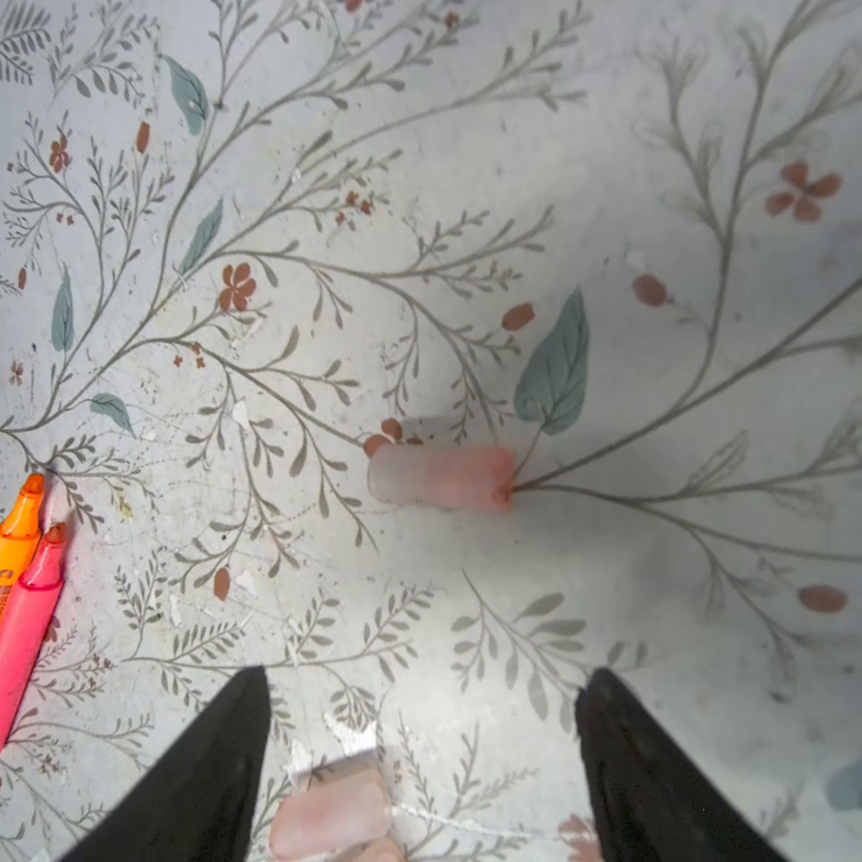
[INFO] tool tip to the orange pen located at x=12, y=546 along axis: 3.7 inches
[INFO] lateral correction for the pink-red pen located at x=36, y=590: Left
[INFO] the orange pen located at x=12, y=546 left/right from fingers: 6.5 inches to the left
[INFO] the pink-red pen located at x=36, y=590 camera distance: 7.5 inches
